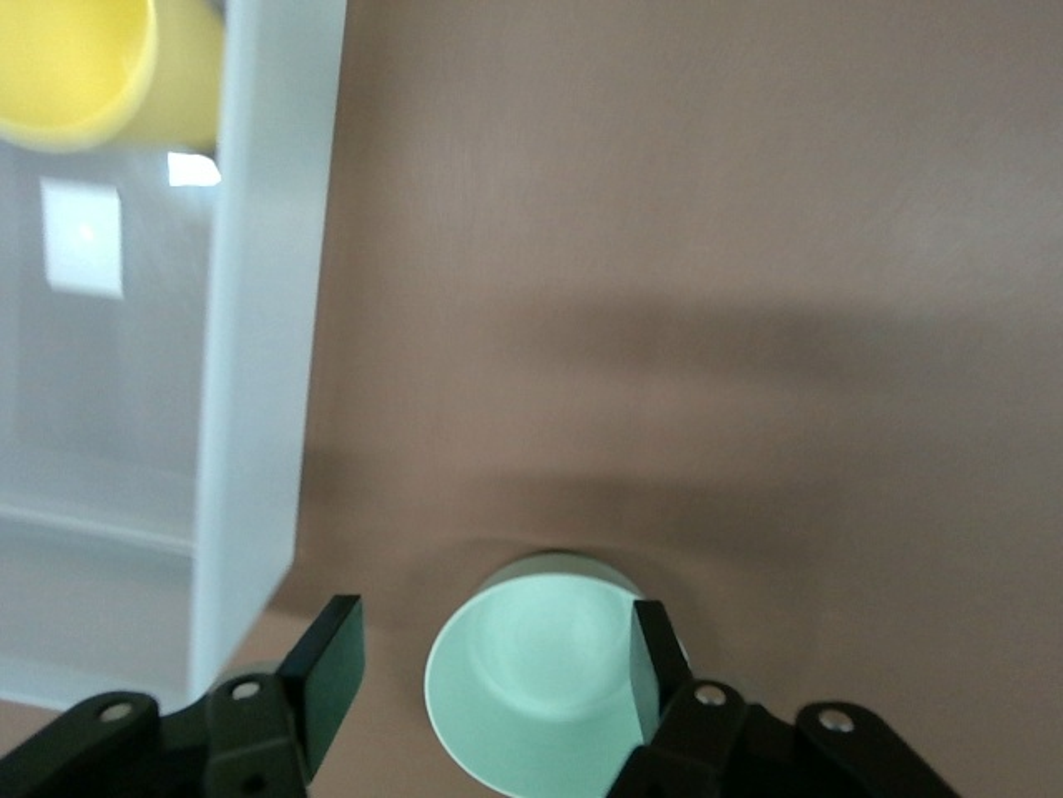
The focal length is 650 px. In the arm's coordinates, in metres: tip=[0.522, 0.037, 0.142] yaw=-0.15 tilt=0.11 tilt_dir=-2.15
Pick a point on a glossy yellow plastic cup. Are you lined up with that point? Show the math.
Glossy yellow plastic cup: pixel (93, 70)
Where the gripper would land: (529, 477)
Offset right in the image: about -0.170 m
Offset up in the image: about 0.180 m
Image right, in the arm's axes = (cos(yaw), sin(yaw)) = (cos(-0.15), sin(-0.15)) = (0.989, -0.149)
Image up, in the arm's axes = (-sin(yaw), cos(yaw)) = (0.149, 0.989)
Move = offset right * image right + offset up * image up = -0.170 * (0.989, -0.149) + 0.180 * (0.149, 0.989) = (-0.141, 0.203) m
Goal = tip + move = (0.522, 0.037) + (-0.141, 0.203) = (0.381, 0.240) m
Distance to move = sqrt((-0.141)^2 + 0.203^2) = 0.247 m
Lined up (within 0.02 m)? 0.247 >= 0.02, so no
